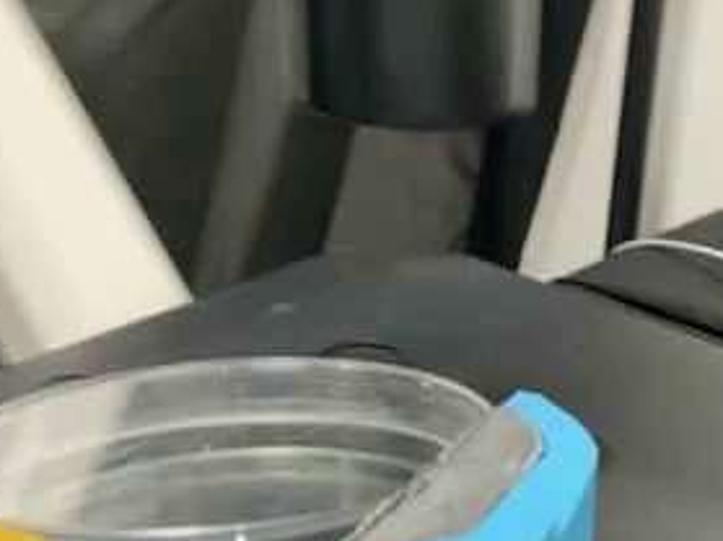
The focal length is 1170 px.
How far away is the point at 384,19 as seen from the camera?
19.3 centimetres

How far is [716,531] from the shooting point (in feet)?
0.721

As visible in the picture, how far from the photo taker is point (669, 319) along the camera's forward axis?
794 mm

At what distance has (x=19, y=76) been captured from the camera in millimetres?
327

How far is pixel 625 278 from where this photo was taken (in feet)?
2.772

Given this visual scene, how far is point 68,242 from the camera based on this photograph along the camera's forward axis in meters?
0.313

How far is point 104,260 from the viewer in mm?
316
